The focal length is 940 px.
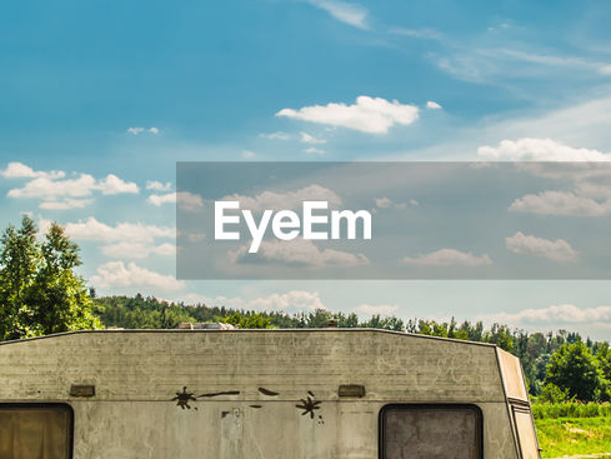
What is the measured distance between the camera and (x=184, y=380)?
34.4 feet

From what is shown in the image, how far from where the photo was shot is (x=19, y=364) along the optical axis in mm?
10982

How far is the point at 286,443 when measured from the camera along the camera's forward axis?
10.1m

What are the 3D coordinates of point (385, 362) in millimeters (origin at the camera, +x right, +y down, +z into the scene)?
(882, 1421, 10052)

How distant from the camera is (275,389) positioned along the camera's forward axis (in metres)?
10.2

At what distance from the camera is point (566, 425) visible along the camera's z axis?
172ft

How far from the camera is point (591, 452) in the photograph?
4691 cm

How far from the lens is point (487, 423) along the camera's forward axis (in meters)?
9.70

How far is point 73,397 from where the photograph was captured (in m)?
10.7

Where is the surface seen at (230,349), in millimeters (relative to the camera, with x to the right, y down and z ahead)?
(-788, 1315, 10481)

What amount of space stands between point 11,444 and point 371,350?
4.10 m

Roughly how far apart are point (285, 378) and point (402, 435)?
1416mm

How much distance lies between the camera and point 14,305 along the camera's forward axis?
3965 cm

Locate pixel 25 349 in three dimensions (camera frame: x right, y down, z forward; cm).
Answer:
(-309, 134, 1100)
